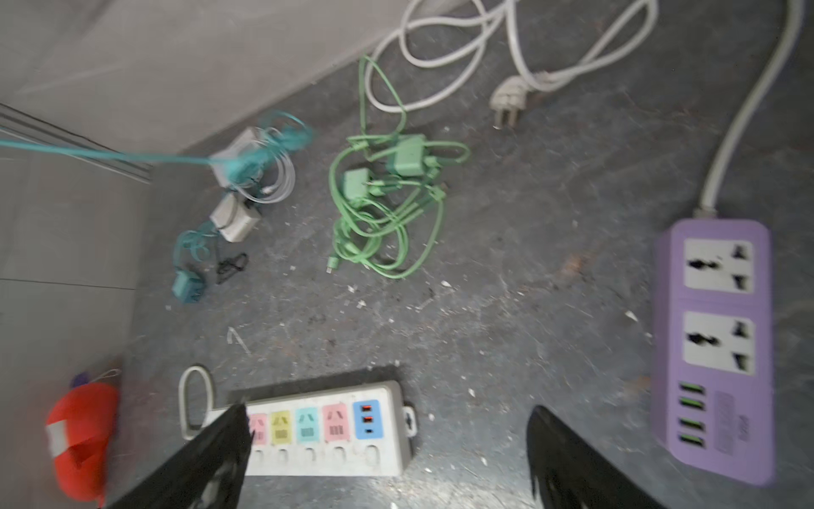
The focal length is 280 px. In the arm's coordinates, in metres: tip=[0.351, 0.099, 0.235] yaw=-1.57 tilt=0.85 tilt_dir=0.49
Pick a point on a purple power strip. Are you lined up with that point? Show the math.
Purple power strip: at (710, 404)
Where the gripper would land if lowered straight down: (490, 361)
Gap right in the picture ≈ 0.143 m
Gap up in the picture ≈ -0.017 m
Picture right, in the arm's axes = (cos(yaw), sin(yaw)) = (cos(-1.57), sin(-1.57)) = (0.001, -1.000)
Picture up, in the arm's axes = (-sin(yaw), cos(yaw)) = (1.000, 0.001)
Move = gap right × picture right + gap up × picture up = 0.143 × (0.001, -1.000) + (-0.017) × (1.000, 0.001) = (-0.017, -0.143) m
Target = tip + move = (0.351, 0.099) + (-0.017, -0.143) = (0.334, -0.044) m
Length of the move = √((-0.017)² + (-0.143)²) = 0.144 m
Lined up (within 0.02 m)? 0.144 ≥ 0.02, so no
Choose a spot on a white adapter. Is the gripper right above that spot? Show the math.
White adapter: at (233, 218)
Where the gripper would land if lowered straight down: (490, 361)
Gap right in the picture ≈ -0.368 m
Gap up in the picture ≈ 0.192 m
Picture right, in the arm's axes = (cos(yaw), sin(yaw)) = (cos(-1.57), sin(-1.57)) = (0.001, -1.000)
Picture up, in the arm's axes = (-sin(yaw), cos(yaw)) = (1.000, 0.001)
Move = gap right × picture right + gap up × picture up = -0.368 × (0.001, -1.000) + 0.192 × (1.000, 0.001) = (0.192, 0.368) m
Target = tip + move = (0.351, 0.099) + (0.192, 0.368) = (0.543, 0.467) m
Length of the move = √(0.192² + 0.368²) = 0.415 m
Lined up (within 0.02 m)? 0.415 ≥ 0.02, so no
